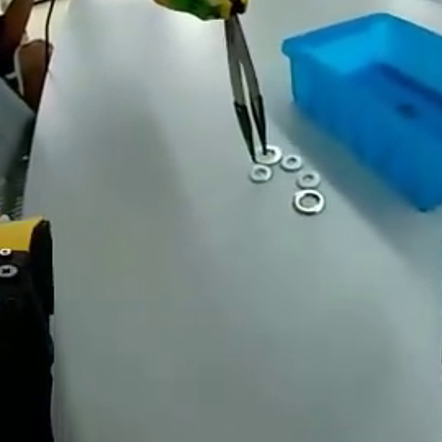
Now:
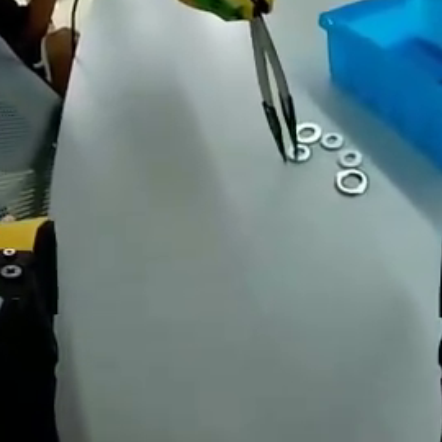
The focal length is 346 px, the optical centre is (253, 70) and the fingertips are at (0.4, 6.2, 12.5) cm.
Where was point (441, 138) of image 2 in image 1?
[397, 160]
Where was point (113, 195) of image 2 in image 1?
[84, 208]
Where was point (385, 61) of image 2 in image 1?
[346, 87]
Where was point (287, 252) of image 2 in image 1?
[248, 267]
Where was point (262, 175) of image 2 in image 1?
[227, 193]
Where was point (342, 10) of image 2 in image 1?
[307, 37]
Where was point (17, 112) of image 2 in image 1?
out of view
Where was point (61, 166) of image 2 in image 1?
[34, 177]
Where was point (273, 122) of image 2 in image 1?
[244, 121]
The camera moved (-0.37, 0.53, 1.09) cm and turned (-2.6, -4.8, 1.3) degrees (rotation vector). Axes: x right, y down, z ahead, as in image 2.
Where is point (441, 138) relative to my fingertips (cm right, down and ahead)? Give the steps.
In image 1: (397, 160)
Lens distortion: too large to triangulate
Depth by eye ≈ 16.9 cm
Right of the camera ≈ 10.4 cm
Down from the camera ≈ 3.7 cm
From the fingertips = (right, down, depth) - fingertips = (10.4, 3.7, 16.9) - (0.4, 6.2, 12.5) = (10.0, -2.5, 4.4) cm
Between the fingers? no
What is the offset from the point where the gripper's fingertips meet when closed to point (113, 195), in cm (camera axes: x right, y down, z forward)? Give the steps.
In image 1: (84, 208)
Lens distortion: too large to triangulate
Depth by eye ≈ 20.0 cm
Right of the camera ≈ -9.0 cm
Down from the camera ≈ 8.0 cm
From the fingertips = (right, down, depth) - fingertips = (-9.0, 8.0, 20.0) - (0.4, 6.2, 12.5) = (-9.4, 1.8, 7.5) cm
Between the fingers? no
